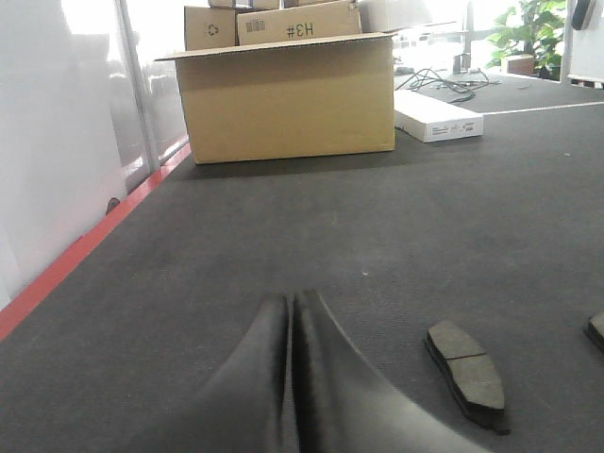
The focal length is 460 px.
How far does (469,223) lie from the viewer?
625 millimetres

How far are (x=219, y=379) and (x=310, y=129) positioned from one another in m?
0.975

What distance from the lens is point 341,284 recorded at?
50.8 cm

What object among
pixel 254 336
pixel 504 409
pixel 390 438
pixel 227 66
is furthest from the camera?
pixel 227 66

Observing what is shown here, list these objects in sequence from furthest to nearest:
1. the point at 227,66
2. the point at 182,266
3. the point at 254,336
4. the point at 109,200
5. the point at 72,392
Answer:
1. the point at 227,66
2. the point at 109,200
3. the point at 182,266
4. the point at 72,392
5. the point at 254,336

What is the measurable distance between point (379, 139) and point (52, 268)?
69.2 centimetres

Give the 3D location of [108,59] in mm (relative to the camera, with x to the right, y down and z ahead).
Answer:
(-372, -301, 960)

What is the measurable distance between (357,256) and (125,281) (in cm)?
28.4

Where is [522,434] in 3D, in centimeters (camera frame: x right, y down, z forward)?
(15.3, 15.0, 30.6)

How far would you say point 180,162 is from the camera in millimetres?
1134

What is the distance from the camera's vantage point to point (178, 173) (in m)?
1.046

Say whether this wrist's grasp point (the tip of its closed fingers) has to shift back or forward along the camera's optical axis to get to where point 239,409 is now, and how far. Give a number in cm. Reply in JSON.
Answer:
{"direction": "back", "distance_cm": 5.2}

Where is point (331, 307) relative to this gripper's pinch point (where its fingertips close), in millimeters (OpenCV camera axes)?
(42, 71, 346)

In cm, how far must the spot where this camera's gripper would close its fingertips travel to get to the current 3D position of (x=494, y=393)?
26.7

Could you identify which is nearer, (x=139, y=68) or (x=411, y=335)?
(x=411, y=335)

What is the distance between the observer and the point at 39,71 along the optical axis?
2.294ft

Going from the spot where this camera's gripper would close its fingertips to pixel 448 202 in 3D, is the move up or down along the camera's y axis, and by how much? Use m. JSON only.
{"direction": "up", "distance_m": 0.036}

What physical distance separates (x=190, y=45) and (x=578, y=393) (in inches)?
37.71

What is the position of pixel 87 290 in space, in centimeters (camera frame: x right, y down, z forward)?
(-24.0, 9.9, 55.6)

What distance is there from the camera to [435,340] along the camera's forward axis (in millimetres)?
384

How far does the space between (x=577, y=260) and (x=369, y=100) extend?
1.926 feet

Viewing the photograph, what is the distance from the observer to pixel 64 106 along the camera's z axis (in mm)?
764

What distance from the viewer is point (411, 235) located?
1.992ft

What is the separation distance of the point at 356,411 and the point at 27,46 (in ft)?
2.511

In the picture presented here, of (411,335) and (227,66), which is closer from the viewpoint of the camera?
(411,335)

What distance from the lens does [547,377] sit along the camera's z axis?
350 millimetres

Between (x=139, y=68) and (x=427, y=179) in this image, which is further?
(x=139, y=68)
